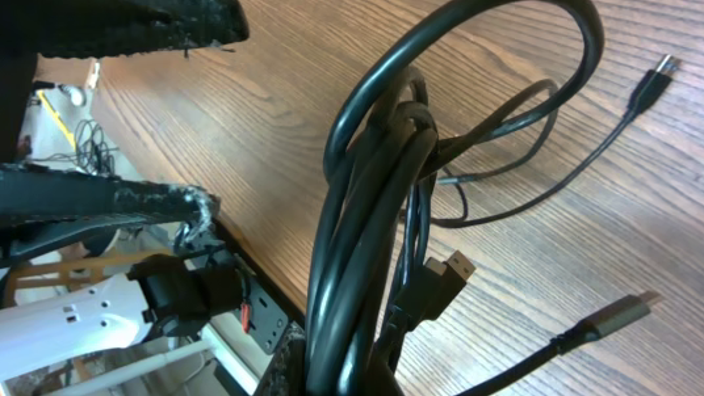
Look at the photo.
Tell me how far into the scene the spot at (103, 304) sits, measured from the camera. 39.5 centimeters or so.
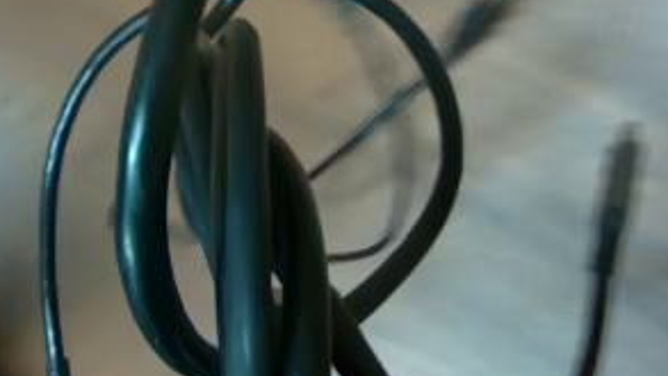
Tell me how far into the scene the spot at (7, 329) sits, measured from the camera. 55.6 centimeters or so.
